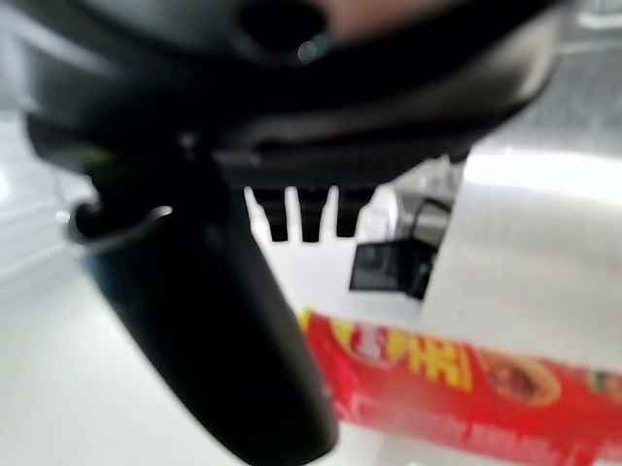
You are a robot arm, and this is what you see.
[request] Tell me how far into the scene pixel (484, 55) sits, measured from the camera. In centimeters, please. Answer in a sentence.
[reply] The camera sees pixel (484, 55) at a depth of 4.7 centimeters.
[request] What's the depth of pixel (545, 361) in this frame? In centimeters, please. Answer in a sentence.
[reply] Looking through the camera, pixel (545, 361) is about 16.8 centimeters away.
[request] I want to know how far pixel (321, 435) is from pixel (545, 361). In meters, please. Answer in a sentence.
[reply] As the crow flies, pixel (321, 435) to pixel (545, 361) is 0.166 meters.
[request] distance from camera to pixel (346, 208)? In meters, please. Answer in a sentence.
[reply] The camera sees pixel (346, 208) at a depth of 0.142 meters.
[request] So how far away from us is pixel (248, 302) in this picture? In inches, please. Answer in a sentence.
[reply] Relative to the camera, pixel (248, 302) sits at a depth of 2.3 inches.
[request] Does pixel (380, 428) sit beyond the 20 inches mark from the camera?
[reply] No.
